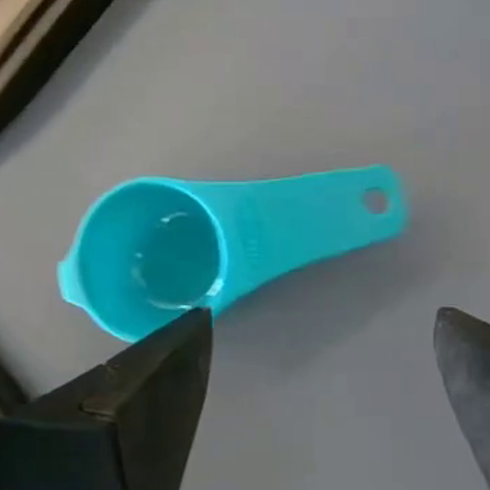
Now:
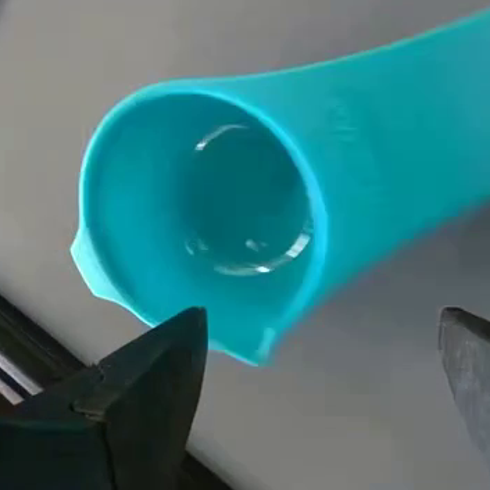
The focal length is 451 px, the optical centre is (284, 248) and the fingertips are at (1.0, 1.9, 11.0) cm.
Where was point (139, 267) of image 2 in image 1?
[103, 290]
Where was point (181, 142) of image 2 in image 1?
[150, 216]
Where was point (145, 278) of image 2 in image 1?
[105, 297]
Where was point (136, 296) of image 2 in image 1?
[98, 308]
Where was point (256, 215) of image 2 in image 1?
[183, 272]
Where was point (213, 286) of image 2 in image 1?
[147, 311]
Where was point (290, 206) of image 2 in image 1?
[206, 269]
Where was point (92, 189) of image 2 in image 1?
[88, 229]
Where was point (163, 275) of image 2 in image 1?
[116, 297]
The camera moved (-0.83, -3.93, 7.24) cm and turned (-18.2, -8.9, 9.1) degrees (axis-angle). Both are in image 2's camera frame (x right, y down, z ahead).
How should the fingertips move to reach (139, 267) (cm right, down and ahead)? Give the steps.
Match in image 1: (103, 290)
Lens distortion: small
Corrected for the turn = (103, 290) rotated by (18.2, 8.9, -9.1) degrees = (176, 169)
Shift in y = 169 - 267 = -98 px
Pixels from centre = 169 - 248 = -79 px
Depth = (focal length * move down - pixels from centre * move ahead) / shift = (451 * (-3.93) - (-79) * 7.24) / (-98) = (-1772.43 - (-571.96)) / (-98) = -1200.47 / (-98) = 12.2 cm
Right of the camera = (x - centre x) * depth / focal length = (139 - 284) * 12.2 / 451 = -3.9 cm
Down from the camera = (y - centre y) * depth / focal length = (267 - 248) * 12.2 / 451 = 0.5 cm
From the fingertips = (right, down, depth) - fingertips = (-3.9, 0.5, 12.2) - (1.0, 1.9, 11.0) = (-4.9, -1.4, 1.2) cm
Is that point where the fingertips would close? no
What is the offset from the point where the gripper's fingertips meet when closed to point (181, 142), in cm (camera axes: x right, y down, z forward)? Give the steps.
Match in image 1: (150, 216)
Lens distortion: small
Corrected for the turn = (150, 216) rotated by (18.2, 8.9, -9.1) degrees = (202, 85)
Shift in y = 85 - 142 = -57 px
Pixels from centre = 85 - 248 = -163 px
Depth = (focal length * move down - pixels from centre * move ahead) / shift = (451 * (-3.93) - (-163) * 7.24) / (-57) = (-1772.43 - (-1180.12)) / (-57) = -592.31 / (-57) = 10.4 cm
Right of the camera = (x - centre x) * depth / focal length = (181 - 284) * 10.4 / 451 = -2.4 cm
Down from the camera = (y - centre y) * depth / focal length = (142 - 248) * 10.4 / 451 = -2.4 cm
From the fingertips = (right, down, depth) - fingertips = (-2.4, -2.4, 10.4) - (1.0, 1.9, 11.0) = (-3.4, -4.3, -0.6) cm
Is that point where the fingertips would close? no
